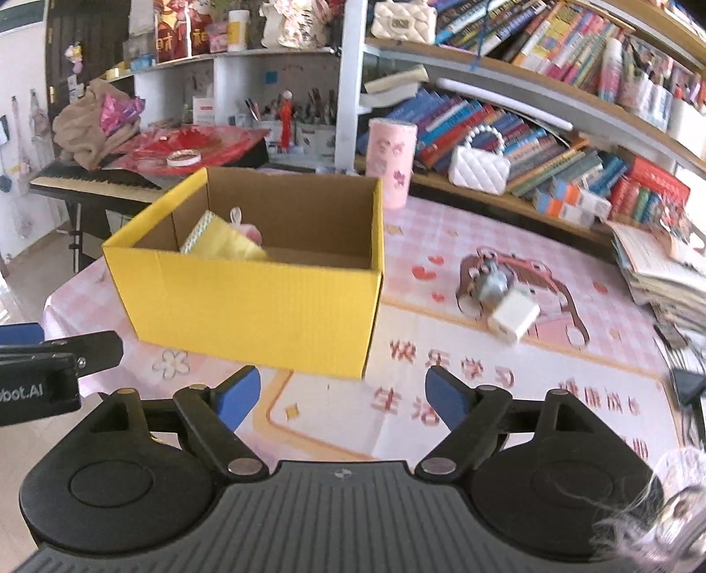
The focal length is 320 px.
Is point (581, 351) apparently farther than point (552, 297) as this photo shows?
No

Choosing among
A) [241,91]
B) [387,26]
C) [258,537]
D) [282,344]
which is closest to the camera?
[258,537]

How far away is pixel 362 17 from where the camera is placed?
0.483m

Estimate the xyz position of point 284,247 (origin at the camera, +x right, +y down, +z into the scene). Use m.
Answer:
(-0.078, -0.063, 0.457)

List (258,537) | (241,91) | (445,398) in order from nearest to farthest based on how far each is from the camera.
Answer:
(258,537) < (445,398) < (241,91)

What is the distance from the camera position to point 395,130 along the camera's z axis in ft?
1.665

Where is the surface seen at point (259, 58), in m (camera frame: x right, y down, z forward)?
(-0.257, -0.740, 0.829)

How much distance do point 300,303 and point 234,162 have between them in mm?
549

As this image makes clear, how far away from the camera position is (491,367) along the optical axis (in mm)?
312

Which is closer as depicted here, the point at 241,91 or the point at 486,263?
the point at 486,263

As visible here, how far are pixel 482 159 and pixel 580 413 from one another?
64.2 cm

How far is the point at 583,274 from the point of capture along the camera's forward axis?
492 mm

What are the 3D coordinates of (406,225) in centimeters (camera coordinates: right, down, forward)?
(11.3, -11.4, 55.0)

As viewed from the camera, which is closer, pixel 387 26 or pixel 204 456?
pixel 204 456

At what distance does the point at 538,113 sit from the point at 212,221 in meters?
0.667

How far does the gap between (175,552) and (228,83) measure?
102.1cm

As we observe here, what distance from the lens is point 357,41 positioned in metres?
0.517

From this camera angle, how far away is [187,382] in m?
0.271

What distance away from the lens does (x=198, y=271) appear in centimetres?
23.0

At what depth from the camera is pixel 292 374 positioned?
29.1 centimetres

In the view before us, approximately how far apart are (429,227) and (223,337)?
40.9cm

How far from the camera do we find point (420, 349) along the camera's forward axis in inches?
12.94

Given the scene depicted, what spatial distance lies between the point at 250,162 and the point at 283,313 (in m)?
0.599
